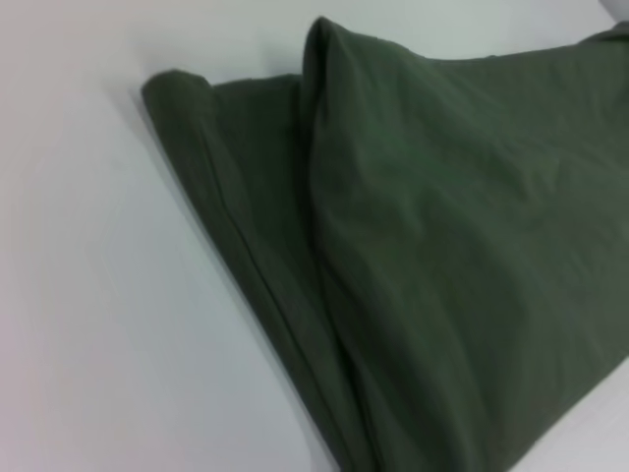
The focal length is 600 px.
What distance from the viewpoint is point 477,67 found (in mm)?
470

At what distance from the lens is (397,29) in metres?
0.435

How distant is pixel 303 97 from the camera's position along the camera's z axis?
32.3cm

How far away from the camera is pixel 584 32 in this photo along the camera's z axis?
2.378 feet

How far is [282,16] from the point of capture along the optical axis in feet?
1.176

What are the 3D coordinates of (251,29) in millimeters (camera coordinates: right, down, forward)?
(-32, -117, 334)

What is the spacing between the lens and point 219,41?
31.3 cm

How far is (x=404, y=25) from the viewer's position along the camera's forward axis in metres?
0.446

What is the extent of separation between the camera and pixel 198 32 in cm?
30.6

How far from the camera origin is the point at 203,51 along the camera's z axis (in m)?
0.301

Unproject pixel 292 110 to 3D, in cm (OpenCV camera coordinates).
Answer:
(-0.8, -6.8, 31.5)
